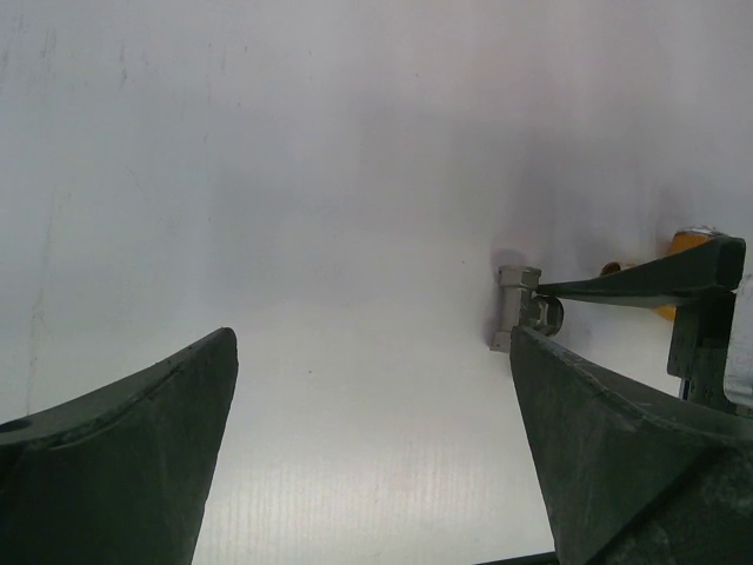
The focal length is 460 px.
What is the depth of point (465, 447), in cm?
27.5
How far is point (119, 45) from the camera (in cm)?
22.6
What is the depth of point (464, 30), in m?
0.294
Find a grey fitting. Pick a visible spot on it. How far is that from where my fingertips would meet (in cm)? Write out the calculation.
Where the fingertips would meet: pixel (373, 340), depth: about 14.9 cm
Grey fitting: pixel (539, 312), depth: about 27.5 cm
Ahead = object depth - fingertip depth = 27.5 - 14.9 = 12.6 cm
Right of the fingertips: about 9.8 cm
Down from the fingertips: about -0.1 cm
Straight-line distance = sqrt(ahead^2 + right^2 + down^2) = sqrt(12.6^2 + 9.8^2 + (-0.1)^2) = 16.0 cm
